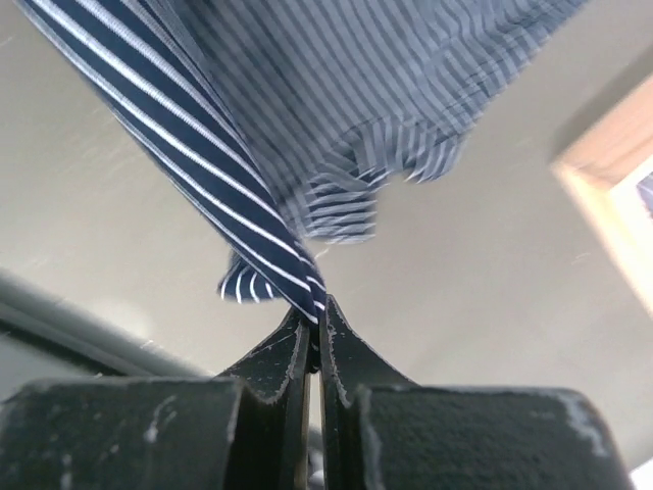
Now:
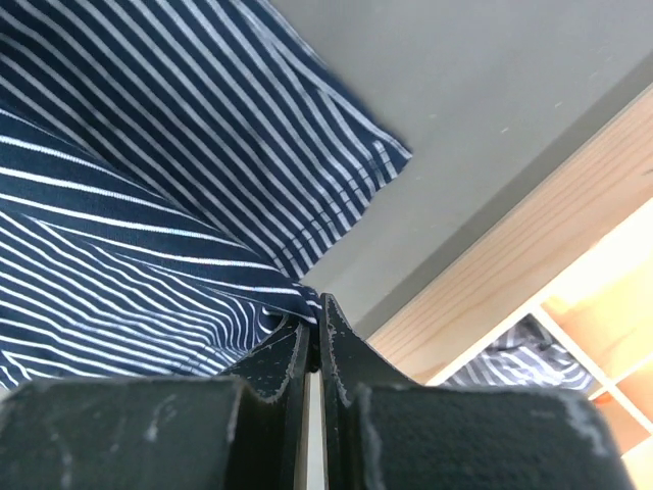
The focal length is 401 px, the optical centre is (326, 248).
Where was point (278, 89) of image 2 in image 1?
out of view
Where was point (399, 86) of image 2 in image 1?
out of view
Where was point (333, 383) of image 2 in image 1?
on the gripper
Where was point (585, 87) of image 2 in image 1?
out of view
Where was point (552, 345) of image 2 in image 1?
out of view
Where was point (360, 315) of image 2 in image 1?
[589, 92]
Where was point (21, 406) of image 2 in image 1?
on the gripper
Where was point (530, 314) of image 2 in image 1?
out of view
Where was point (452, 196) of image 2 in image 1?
out of view
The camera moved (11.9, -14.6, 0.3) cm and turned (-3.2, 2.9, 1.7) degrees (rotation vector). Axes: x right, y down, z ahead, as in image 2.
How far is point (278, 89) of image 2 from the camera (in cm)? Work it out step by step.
Same point in image 1: out of view, so can't triangulate
Estimated depth ≈ 15.1 cm
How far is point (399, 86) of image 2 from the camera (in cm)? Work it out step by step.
Same point in image 1: out of view, so can't triangulate
Estimated depth ≈ 16.4 cm
